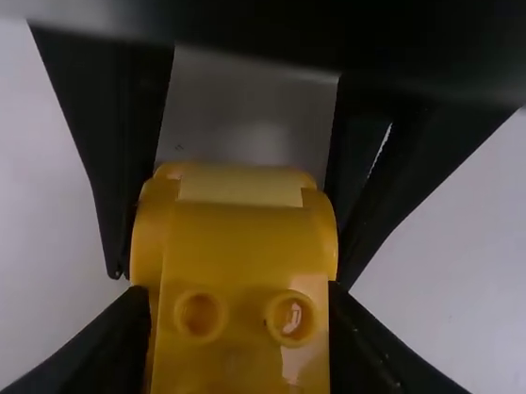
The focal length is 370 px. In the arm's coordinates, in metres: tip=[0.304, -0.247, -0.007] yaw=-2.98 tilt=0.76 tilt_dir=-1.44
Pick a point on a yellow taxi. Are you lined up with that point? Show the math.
Yellow taxi: at (243, 254)
Spot straight below the gripper: (234, 304)
Error right in the image ~ 0.001 m
Error up in the image ~ 0.011 m
Image right, in the arm's axes = (cos(yaw), sin(yaw)) = (cos(-2.98), sin(-2.98)) = (-0.987, -0.161)
Image up, in the arm's axes = (-sin(yaw), cos(yaw)) = (0.161, -0.987)
Move = error right * image right + error up * image up = 0.001 * (-0.987, -0.161) + 0.011 * (0.161, -0.987) = (0.001, -0.011) m
New position = tip + move = (0.304, -0.247) + (0.001, -0.011) = (0.305, -0.258) m
Length of the move = sqrt(0.001**2 + (-0.011)**2) = 0.011 m
Lined up (within 0.02 m)? 0.011 < 0.02, so yes
